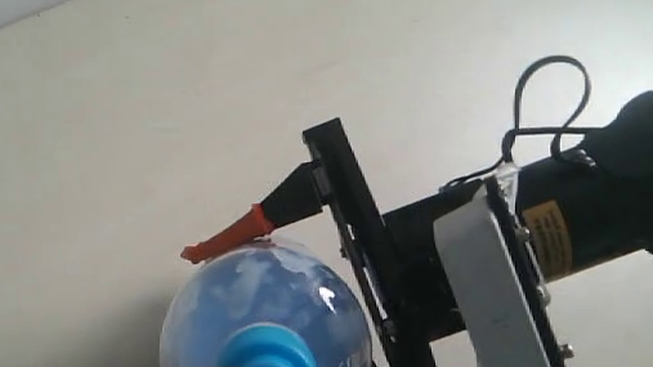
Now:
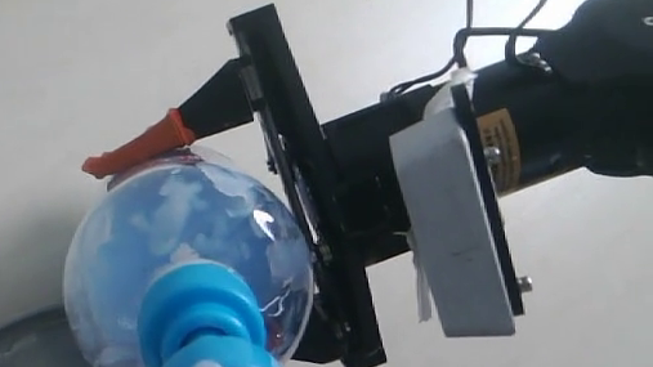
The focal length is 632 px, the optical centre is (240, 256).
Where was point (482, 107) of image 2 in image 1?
[530, 199]
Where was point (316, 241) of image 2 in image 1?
[384, 318]
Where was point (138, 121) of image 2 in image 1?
[230, 214]
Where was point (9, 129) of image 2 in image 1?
[124, 224]
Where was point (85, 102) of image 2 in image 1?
[186, 199]
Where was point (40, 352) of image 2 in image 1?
out of view
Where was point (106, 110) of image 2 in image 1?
[203, 205]
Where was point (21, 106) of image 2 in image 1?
[133, 205]
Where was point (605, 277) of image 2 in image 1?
out of view
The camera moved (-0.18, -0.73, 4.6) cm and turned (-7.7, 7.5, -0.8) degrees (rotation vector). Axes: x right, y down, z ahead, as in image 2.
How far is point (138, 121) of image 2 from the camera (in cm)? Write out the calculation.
In image 1: (230, 214)
Lens distortion: small
With the camera's turn undone = (230, 214) rotated by (7.7, -7.5, 0.8) degrees = (147, 126)
Parallax in x = 147 − 138 = 9 px, too small to triangulate
Depth ≈ 40.0 cm
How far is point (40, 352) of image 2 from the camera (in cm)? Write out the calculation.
In image 1: out of view, so can't triangulate
Depth ≈ 34.0 cm
